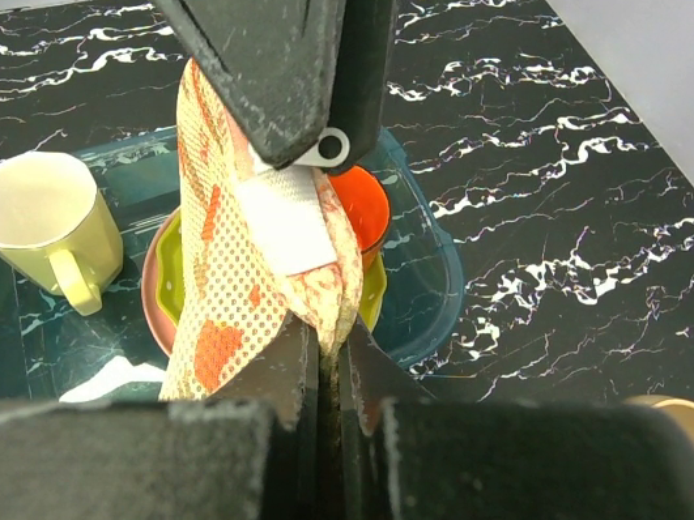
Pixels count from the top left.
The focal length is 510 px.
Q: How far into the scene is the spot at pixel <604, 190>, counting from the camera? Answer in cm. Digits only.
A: 56.6
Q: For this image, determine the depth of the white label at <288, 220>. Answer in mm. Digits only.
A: 107
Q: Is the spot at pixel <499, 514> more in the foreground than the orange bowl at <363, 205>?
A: Yes.
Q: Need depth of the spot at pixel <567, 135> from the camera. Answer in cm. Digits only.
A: 59.5
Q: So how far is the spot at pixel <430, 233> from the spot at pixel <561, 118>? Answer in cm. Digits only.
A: 30.0
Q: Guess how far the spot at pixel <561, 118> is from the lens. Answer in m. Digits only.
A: 0.605
